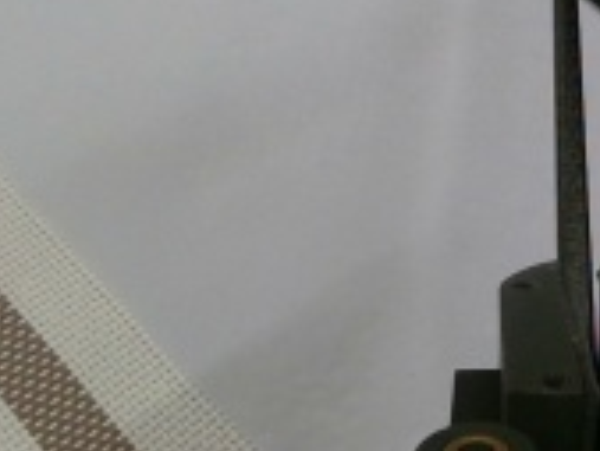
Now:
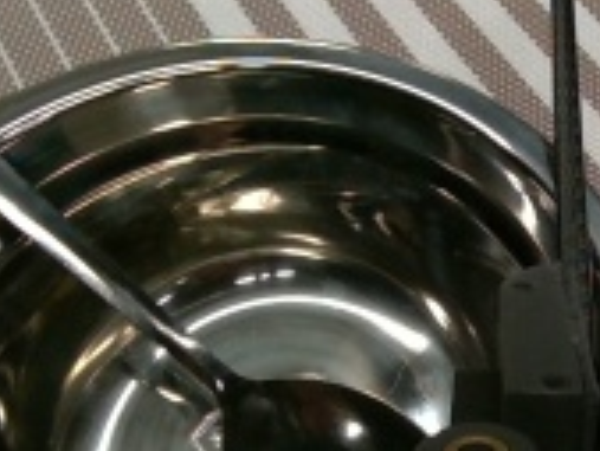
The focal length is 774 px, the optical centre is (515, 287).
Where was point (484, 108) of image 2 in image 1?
out of view
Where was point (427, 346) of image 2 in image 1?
out of view
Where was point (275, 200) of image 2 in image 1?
out of view
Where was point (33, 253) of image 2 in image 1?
out of view
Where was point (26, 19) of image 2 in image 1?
out of view
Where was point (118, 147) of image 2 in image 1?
out of view
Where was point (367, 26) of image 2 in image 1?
out of view
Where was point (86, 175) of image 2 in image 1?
out of view
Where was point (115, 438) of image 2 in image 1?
out of view
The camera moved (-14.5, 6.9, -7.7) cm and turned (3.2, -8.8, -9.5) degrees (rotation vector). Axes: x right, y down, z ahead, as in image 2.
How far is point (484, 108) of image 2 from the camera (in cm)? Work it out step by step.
In image 1: out of view, so can't triangulate
Depth by eye: about 14.8 cm
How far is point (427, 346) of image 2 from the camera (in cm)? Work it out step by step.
In image 1: out of view, so can't triangulate
Depth by eye: about 17.0 cm
